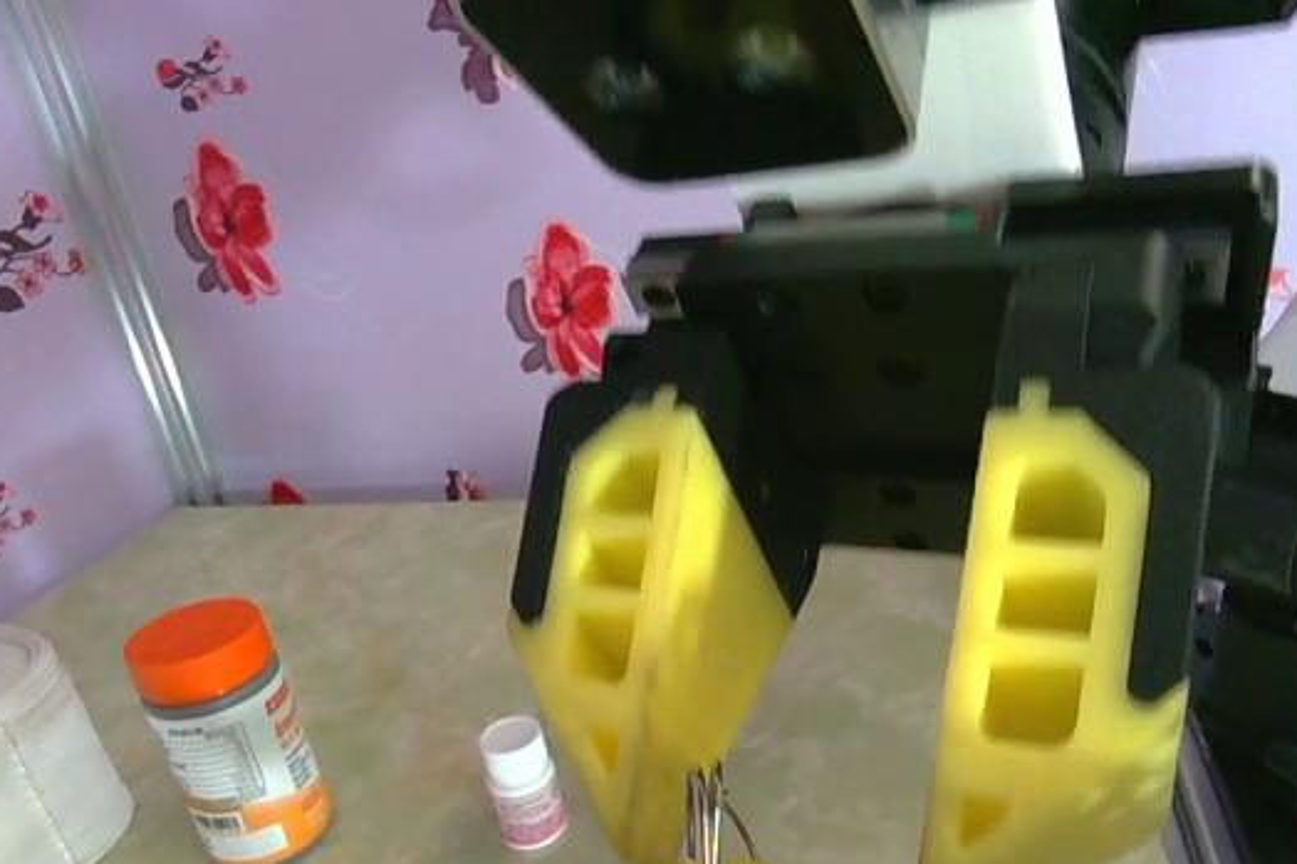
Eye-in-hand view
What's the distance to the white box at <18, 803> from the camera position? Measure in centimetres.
39.0
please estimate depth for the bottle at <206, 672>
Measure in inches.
14.5
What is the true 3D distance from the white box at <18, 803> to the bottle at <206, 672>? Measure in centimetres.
10.7
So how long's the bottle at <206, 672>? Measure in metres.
0.115
